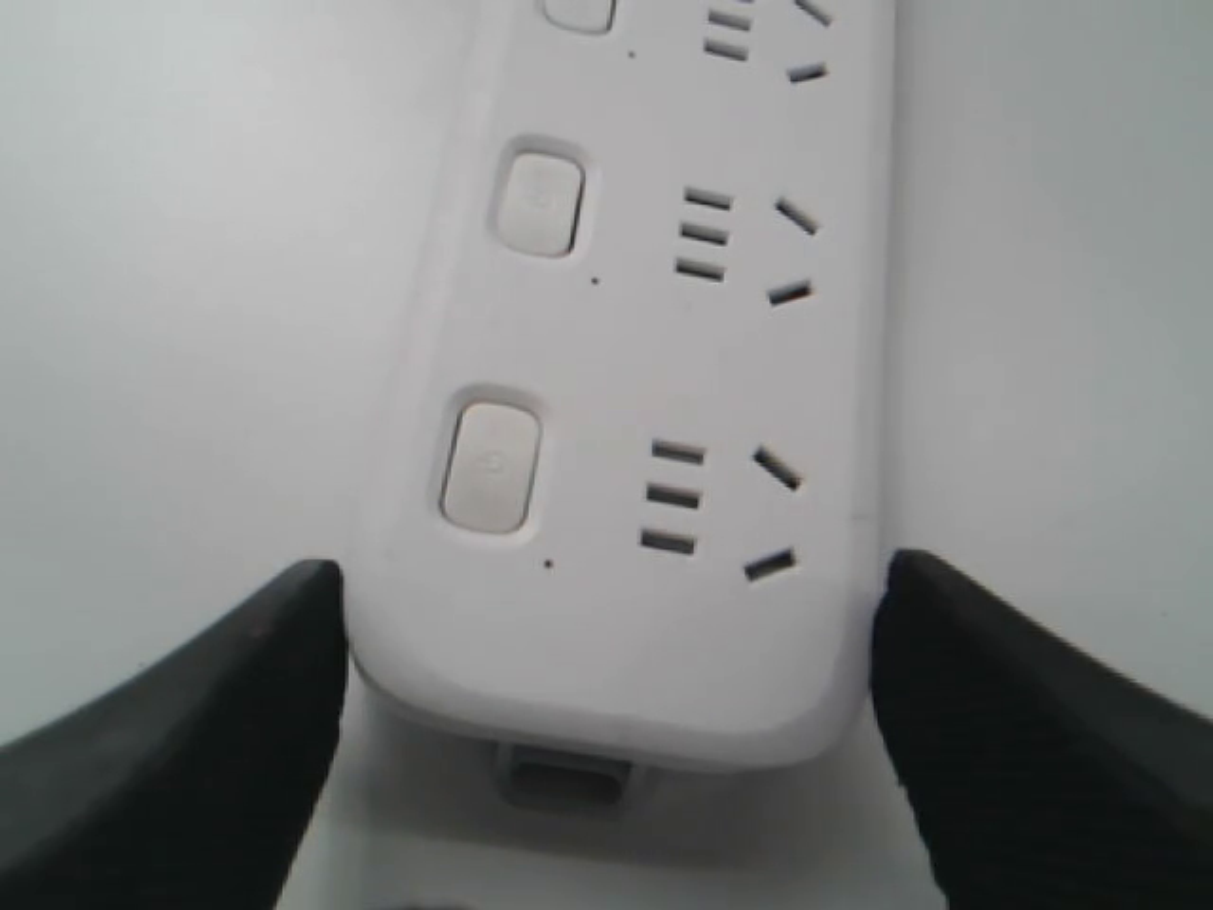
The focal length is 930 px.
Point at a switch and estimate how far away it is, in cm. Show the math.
Location: (486, 497)
Endpoints: (480, 531), (502, 406)
Apparent span = sqrt((502 - 480)^2 + (531 - 406)^2) = 127 px
Actual span: about 1.7 cm
Depth = focal length * actual span / apparent span = 930 * 1.7 / 127 = 12.4 cm
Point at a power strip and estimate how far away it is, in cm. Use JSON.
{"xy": [613, 558], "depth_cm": 12.2}
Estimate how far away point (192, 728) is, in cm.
7.6
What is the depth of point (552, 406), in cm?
12.8
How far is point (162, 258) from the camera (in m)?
0.16
